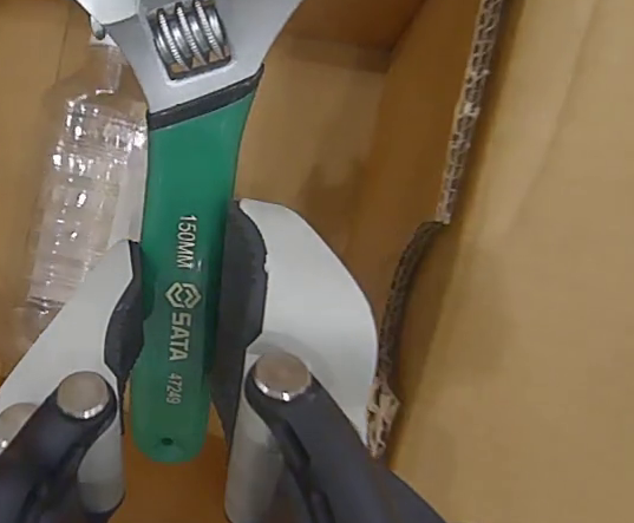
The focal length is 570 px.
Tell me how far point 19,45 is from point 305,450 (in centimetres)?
31.0

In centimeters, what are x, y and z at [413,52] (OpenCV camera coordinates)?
(3.9, -8.7, 24.8)

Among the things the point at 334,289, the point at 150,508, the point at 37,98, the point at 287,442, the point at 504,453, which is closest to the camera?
the point at 287,442

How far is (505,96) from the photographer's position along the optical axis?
154mm

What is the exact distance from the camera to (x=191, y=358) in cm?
13.1

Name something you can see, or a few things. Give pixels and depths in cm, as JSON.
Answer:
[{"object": "wrench", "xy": [190, 37], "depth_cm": 10.4}]

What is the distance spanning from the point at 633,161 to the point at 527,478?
0.264 feet

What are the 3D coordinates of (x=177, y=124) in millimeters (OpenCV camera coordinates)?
(-28, -27, 110)

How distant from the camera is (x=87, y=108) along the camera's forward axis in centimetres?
26.1

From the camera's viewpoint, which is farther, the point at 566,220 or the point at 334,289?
the point at 566,220

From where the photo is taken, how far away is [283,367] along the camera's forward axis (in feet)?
0.292

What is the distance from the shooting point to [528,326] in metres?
0.150

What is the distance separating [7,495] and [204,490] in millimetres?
203

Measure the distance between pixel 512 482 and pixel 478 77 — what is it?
105mm

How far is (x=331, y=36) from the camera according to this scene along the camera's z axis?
30.4cm

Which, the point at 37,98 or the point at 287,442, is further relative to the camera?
the point at 37,98

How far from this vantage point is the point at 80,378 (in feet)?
0.273

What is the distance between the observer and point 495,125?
0.507 ft
